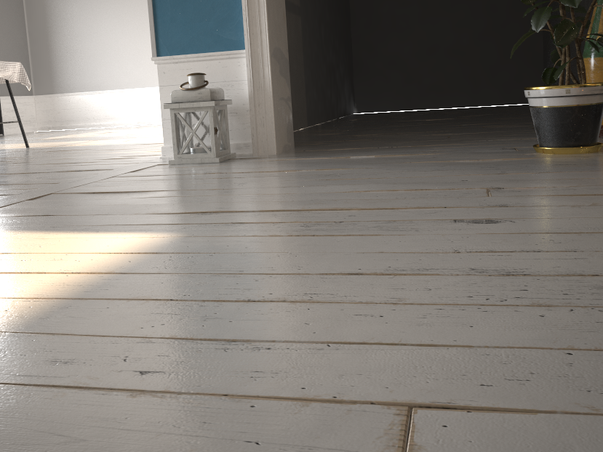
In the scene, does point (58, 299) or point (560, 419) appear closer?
point (560, 419)

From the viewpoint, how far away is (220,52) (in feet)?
11.6

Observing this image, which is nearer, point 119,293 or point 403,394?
point 403,394

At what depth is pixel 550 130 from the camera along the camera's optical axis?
2773 millimetres

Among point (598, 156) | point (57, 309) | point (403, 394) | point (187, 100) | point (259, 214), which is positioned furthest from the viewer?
point (187, 100)

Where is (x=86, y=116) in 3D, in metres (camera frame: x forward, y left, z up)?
(10.43, 3.54, 1.79)

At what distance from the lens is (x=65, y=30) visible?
402 inches

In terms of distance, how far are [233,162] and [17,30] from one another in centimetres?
851

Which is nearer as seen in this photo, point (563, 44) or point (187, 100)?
point (563, 44)

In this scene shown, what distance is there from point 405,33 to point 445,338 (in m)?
8.76

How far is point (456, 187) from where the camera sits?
2045 mm

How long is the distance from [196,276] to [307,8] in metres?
5.67

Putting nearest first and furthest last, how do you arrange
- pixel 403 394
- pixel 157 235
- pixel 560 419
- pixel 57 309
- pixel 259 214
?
1. pixel 560 419
2. pixel 403 394
3. pixel 57 309
4. pixel 157 235
5. pixel 259 214

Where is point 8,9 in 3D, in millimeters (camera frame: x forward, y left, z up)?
(9904, 4659, 3427)

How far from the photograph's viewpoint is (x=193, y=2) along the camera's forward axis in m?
3.54

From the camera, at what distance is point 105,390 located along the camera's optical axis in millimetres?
766

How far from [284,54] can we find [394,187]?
6.34ft

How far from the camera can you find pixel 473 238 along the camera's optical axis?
1.37 metres

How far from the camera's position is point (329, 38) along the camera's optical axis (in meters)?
7.55

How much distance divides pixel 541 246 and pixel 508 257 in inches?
4.0

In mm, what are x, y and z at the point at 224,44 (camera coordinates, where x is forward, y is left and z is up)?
(3549, 436, 1022)

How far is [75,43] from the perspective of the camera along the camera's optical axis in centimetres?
1021

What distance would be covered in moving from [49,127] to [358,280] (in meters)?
10.6
